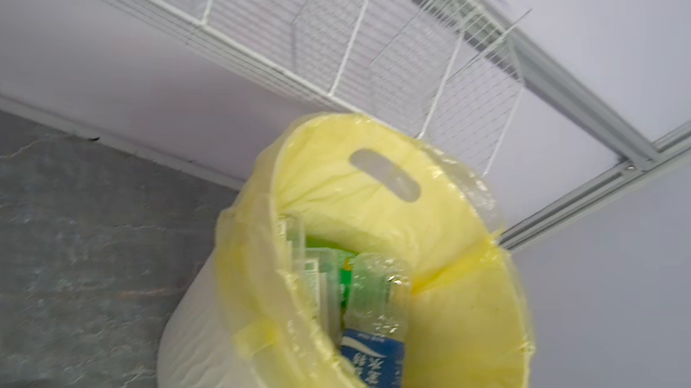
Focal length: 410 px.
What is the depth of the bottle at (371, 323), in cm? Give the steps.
Actual size ≈ 6.2 cm
Edge pixels: (344, 320), (408, 328)
Apparent size = sqrt((408 - 344)^2 + (328 - 320)^2) = 64 px
Distance = focal length * actual size / apparent size = 410 * 6.2 / 64 = 39.7 cm
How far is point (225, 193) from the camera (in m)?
0.638
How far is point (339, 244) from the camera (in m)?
0.502
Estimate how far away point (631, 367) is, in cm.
67.3
